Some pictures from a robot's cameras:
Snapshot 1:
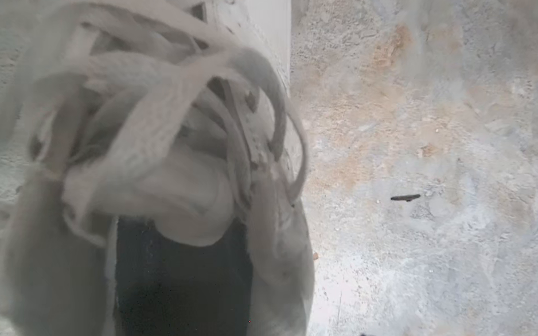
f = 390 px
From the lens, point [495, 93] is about 0.229 m away.
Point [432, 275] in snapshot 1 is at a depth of 0.235 m.
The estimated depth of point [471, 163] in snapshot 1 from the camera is 0.231 m.
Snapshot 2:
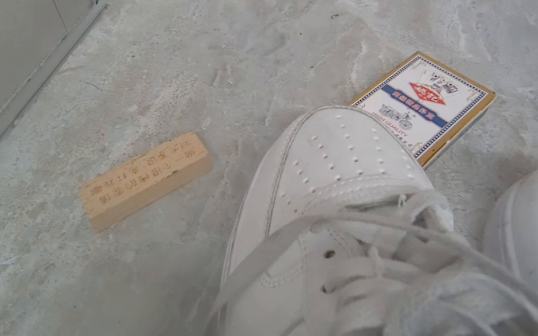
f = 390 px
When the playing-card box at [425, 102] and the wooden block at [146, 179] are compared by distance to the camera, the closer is the wooden block.
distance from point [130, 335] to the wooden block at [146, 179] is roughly 0.076 m
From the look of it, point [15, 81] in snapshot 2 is 0.307 m from the camera.
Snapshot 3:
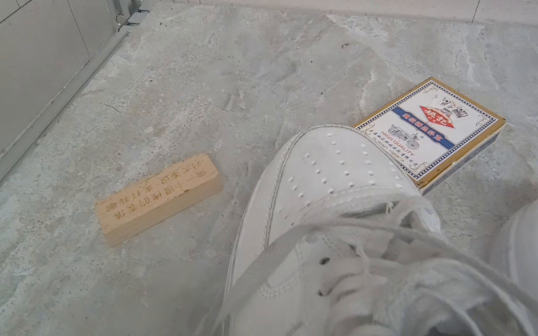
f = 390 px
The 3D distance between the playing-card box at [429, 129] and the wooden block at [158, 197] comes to 0.178 m.
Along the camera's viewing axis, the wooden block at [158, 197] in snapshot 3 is 0.229 m out.
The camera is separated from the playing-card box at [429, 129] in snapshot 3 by 0.257 m.
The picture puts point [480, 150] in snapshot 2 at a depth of 0.234 m.
